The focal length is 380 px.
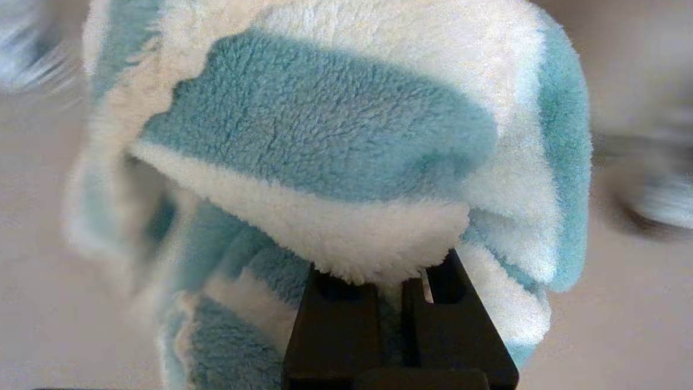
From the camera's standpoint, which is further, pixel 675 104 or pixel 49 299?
pixel 675 104

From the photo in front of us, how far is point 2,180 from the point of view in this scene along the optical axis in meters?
0.299

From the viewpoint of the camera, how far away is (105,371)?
250mm

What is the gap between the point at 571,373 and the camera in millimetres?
310

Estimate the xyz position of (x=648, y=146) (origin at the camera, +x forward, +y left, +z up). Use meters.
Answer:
(0.355, -0.279, 0.045)

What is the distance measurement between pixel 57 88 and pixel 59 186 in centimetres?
8.7

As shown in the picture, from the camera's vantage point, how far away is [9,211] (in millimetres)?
289

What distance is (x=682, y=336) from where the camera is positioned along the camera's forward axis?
1.123 ft

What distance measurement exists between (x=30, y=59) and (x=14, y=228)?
0.128 m

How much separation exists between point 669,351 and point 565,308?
0.320ft

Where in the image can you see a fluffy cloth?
(342, 137)

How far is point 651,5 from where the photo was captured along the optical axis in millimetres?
302

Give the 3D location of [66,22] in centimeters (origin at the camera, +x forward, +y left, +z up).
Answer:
(32.9, 24.1, 14.8)

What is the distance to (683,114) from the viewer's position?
327 millimetres

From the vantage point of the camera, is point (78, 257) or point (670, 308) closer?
point (78, 257)

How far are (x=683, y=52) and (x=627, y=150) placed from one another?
0.102 m

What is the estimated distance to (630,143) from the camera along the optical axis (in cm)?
37.6
